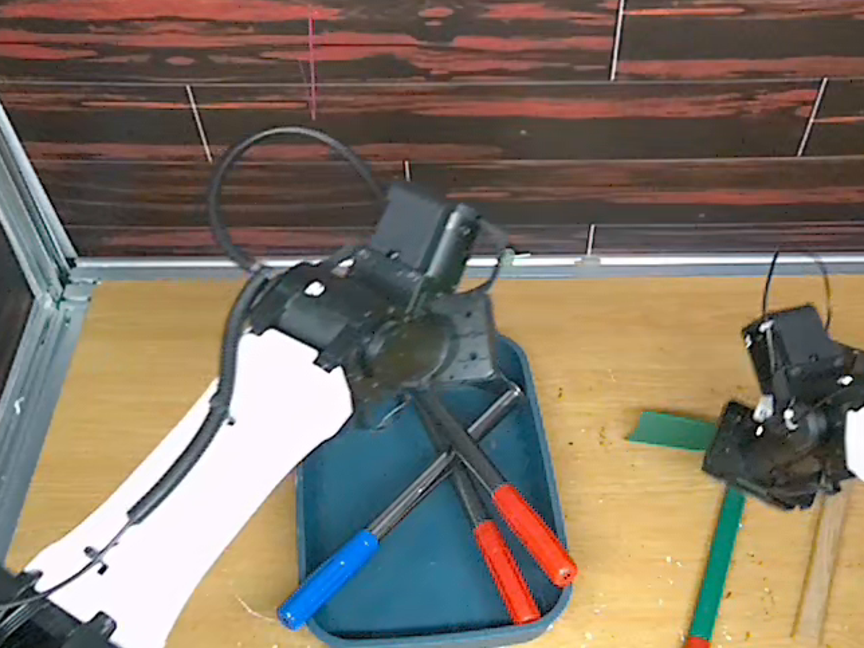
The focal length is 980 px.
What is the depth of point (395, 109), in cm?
107.2
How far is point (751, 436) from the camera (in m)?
0.844
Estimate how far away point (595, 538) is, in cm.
99.9
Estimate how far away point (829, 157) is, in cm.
113.9
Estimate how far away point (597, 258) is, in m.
1.272
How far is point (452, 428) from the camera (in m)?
0.973
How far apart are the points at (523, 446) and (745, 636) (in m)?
0.292
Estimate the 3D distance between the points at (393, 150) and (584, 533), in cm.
48.0
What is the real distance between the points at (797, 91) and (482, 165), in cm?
35.4
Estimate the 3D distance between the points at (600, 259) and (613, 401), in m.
0.243
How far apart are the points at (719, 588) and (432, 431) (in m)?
0.323
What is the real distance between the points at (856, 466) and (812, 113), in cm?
54.9
